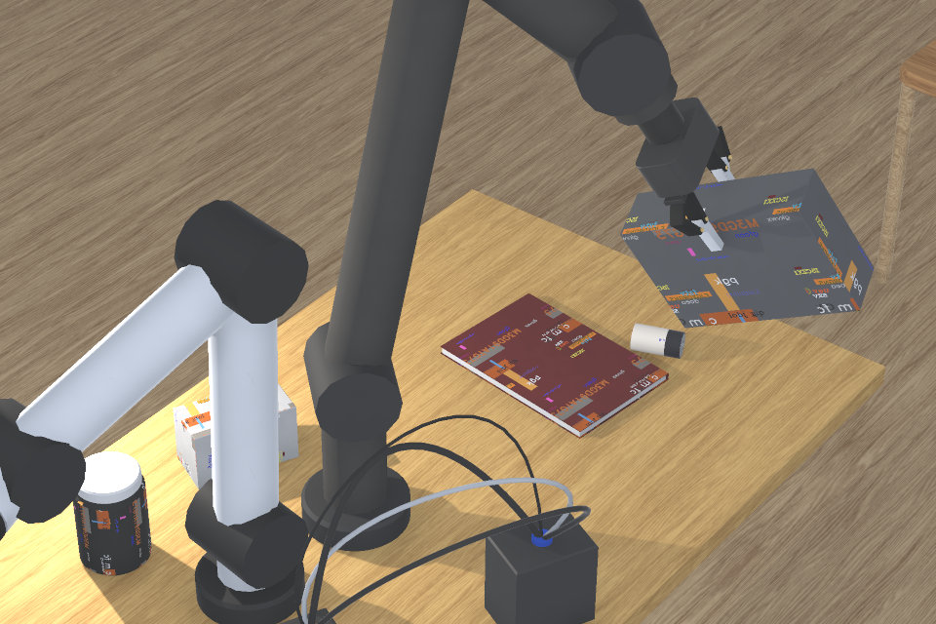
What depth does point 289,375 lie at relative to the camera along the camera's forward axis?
8.943 ft

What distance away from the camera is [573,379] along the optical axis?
8.878ft

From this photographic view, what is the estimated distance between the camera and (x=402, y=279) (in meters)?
2.31

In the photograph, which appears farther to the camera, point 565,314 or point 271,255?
point 565,314

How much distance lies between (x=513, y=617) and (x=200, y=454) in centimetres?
42.3

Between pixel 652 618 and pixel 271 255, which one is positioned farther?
pixel 652 618

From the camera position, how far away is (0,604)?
7.895 ft

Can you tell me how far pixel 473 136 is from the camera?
472.6cm

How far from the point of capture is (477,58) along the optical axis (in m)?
4.98

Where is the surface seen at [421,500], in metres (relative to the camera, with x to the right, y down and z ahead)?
(-0.045, 0.183, 2.208)

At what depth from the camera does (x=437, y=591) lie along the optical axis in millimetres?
2428

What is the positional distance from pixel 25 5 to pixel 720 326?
278.2 centimetres

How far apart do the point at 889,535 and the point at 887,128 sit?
128.2 centimetres

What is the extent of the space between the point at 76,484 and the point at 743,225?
0.72 m

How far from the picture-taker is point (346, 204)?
4.52 metres

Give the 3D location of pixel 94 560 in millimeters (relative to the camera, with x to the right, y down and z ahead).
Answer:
(-398, 264, 2428)

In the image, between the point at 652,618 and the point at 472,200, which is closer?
the point at 472,200
